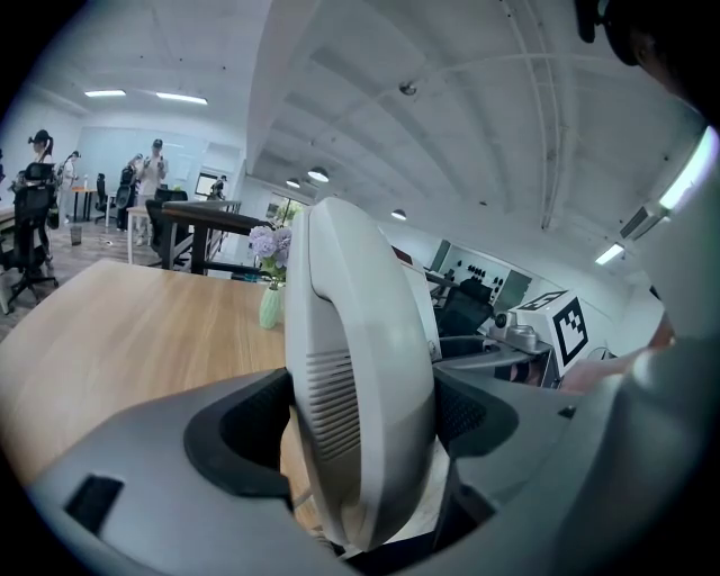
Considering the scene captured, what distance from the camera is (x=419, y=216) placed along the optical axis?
216.41 inches

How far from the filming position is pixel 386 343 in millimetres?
64

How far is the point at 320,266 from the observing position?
0.259ft

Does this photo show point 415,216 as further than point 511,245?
Yes

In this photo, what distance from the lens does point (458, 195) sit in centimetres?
414.7

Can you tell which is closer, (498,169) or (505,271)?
(498,169)

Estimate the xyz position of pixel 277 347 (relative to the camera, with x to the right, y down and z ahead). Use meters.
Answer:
(-0.220, 0.157, 0.421)

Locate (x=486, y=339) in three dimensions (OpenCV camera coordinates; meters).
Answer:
(0.162, 0.064, 0.181)

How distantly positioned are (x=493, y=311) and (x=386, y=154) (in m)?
4.182

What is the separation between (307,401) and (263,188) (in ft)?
23.763

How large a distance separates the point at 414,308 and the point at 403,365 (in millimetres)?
27

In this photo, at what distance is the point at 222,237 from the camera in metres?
2.528

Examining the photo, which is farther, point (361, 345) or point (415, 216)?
point (415, 216)

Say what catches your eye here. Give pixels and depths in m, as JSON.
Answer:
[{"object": "curved grey handset", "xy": [361, 336], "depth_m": 0.064}]

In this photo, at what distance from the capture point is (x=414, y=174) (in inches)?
159.70

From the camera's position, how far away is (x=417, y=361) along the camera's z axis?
65 mm

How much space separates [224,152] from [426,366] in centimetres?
556.4

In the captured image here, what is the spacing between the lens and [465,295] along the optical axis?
1682mm
